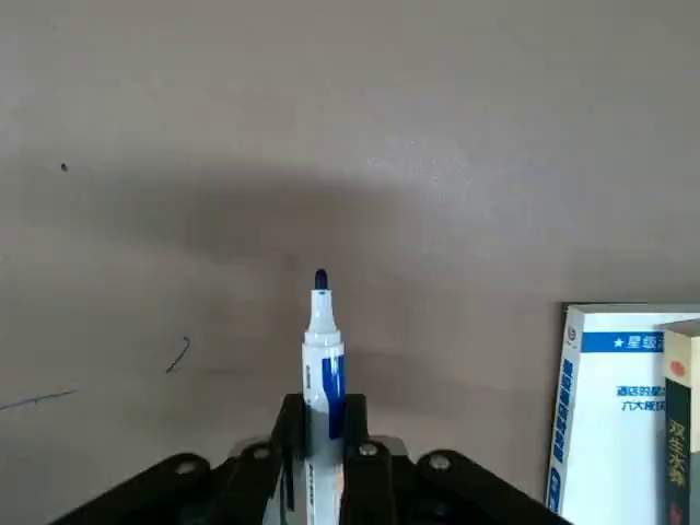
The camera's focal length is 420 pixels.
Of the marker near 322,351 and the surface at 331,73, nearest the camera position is the marker near 322,351.
